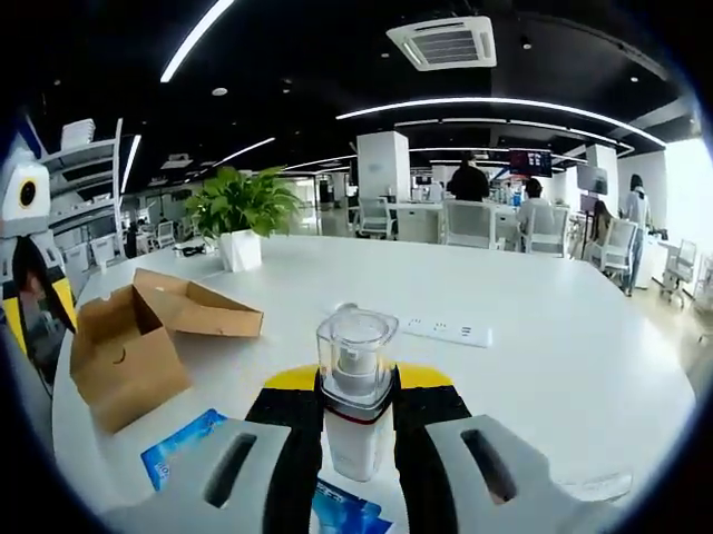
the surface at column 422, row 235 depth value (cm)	313.8
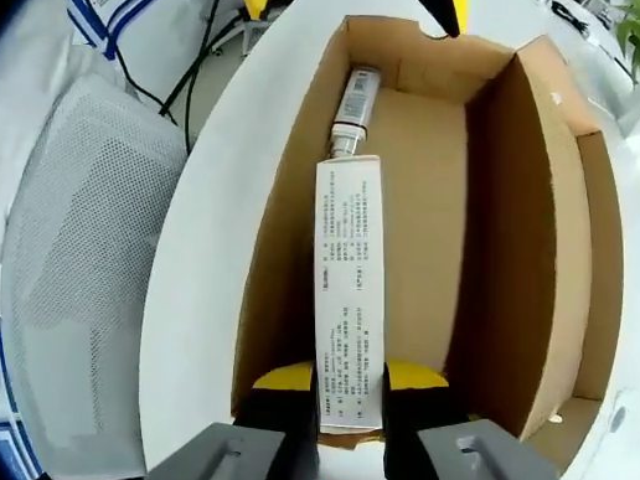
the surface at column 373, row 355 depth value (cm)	9.3
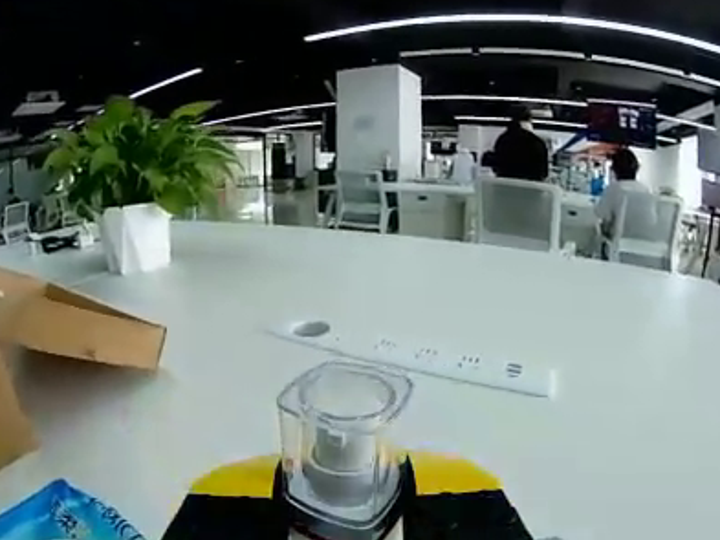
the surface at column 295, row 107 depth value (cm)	565.4
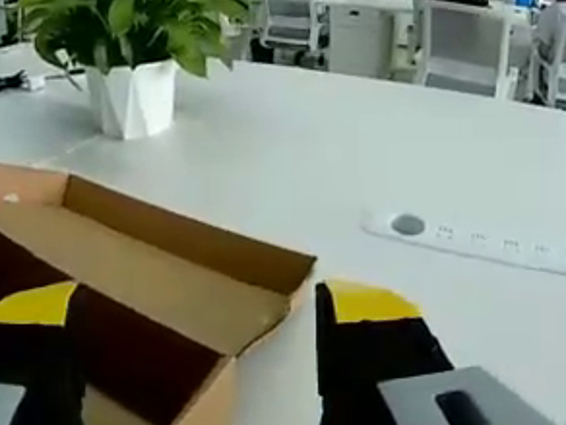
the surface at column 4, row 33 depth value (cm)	441.7
